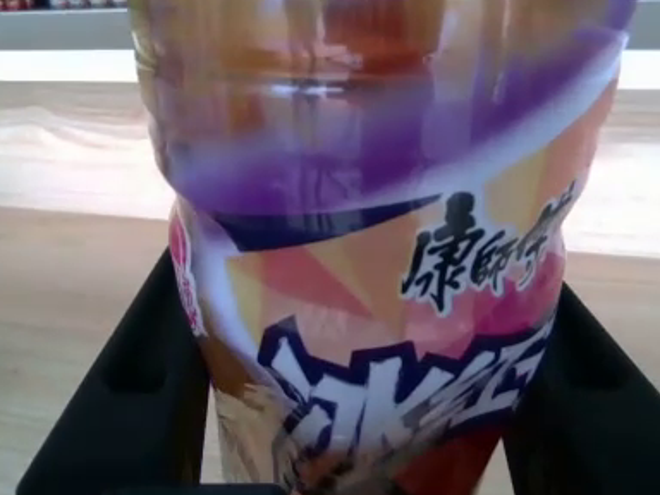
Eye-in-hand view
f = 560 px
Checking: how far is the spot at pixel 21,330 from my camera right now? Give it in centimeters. Roughly 37.5cm.
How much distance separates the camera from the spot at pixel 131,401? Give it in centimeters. Roughly 7.8cm.
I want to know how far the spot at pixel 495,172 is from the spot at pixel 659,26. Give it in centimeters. Roughly 28.0cm.
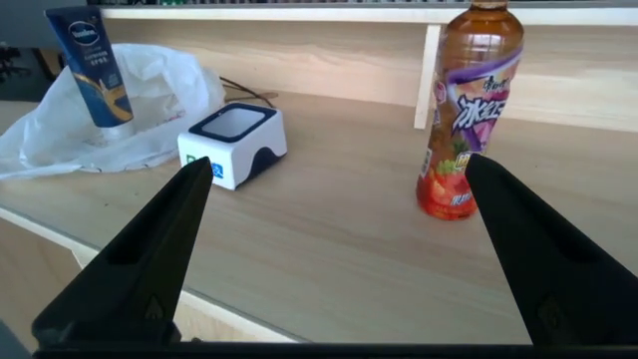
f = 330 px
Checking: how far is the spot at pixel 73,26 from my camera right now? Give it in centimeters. Roughly 45.4cm.
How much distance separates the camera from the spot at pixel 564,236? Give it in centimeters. Roughly 8.2cm.
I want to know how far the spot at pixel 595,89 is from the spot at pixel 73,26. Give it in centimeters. Roughly 74.5cm.
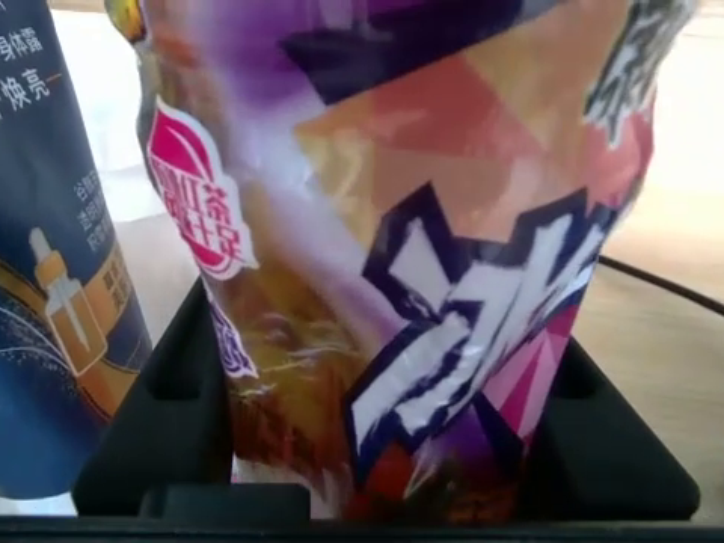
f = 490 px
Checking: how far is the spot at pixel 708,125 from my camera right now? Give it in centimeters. Roughly 36.8cm.
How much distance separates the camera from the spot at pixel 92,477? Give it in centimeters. Roughly 6.5cm.
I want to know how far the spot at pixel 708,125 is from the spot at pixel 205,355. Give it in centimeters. Roughly 40.6cm.
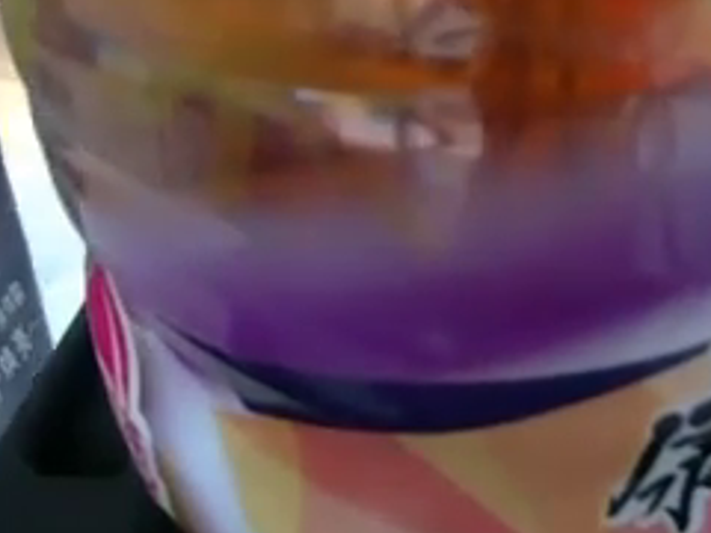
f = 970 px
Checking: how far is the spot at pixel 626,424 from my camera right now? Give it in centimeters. Roughly 6.0cm.
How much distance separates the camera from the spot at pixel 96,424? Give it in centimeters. Roughly 8.7cm.
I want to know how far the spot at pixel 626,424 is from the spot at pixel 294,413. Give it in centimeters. Roughly 2.1cm.
